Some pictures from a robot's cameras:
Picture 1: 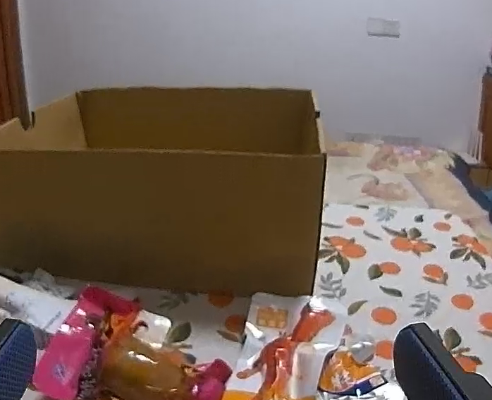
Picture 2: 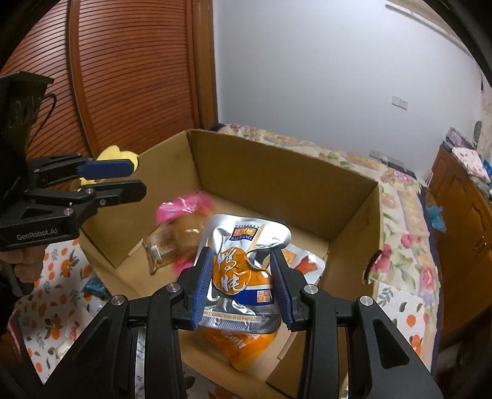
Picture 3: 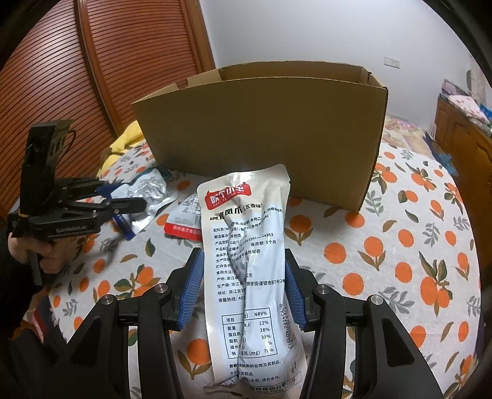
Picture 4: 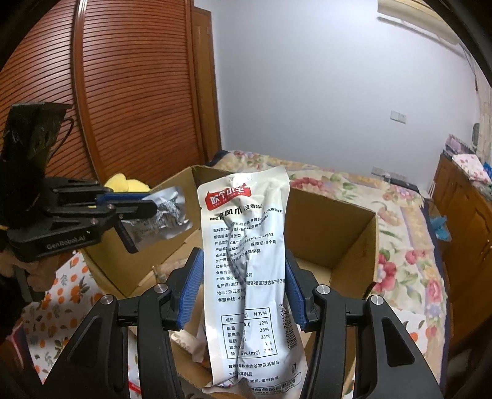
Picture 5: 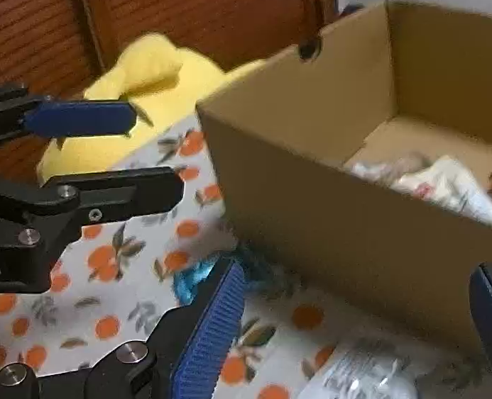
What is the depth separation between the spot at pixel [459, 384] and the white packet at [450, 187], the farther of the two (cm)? 7.7 cm
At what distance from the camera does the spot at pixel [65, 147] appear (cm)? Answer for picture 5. 60.2 cm
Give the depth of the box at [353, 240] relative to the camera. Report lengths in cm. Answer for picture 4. 22.3 cm
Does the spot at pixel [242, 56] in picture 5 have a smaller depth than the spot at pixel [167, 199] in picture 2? no
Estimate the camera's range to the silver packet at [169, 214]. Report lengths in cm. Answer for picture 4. 18.2 cm
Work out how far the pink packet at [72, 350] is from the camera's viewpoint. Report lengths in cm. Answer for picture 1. 24.0 cm
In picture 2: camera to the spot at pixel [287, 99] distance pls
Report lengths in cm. 166.5 cm
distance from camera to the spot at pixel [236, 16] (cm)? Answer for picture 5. 105.0 cm
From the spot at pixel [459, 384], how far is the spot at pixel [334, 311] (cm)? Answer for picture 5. 9.4 cm
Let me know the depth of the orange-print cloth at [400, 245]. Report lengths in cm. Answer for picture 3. 12.6 cm
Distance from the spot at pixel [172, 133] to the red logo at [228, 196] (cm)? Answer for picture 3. 13.5 cm
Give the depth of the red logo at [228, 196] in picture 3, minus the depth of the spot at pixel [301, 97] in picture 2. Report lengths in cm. -143.1 cm
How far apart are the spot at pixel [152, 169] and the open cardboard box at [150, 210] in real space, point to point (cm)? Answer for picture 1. 3.4 cm
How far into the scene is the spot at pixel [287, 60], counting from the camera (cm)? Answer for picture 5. 30.2 cm
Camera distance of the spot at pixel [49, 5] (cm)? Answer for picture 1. 203.1 cm
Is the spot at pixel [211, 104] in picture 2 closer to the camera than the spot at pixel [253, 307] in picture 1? no
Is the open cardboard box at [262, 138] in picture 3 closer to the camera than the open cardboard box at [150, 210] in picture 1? yes
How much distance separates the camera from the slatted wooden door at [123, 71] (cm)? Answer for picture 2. 56.2 cm
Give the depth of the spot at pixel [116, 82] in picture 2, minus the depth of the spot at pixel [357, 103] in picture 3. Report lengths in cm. 47.3 cm
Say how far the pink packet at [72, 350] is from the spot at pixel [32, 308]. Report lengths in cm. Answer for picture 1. 5.6 cm
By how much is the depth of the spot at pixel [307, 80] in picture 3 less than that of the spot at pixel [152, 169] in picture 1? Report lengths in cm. 19.5 cm
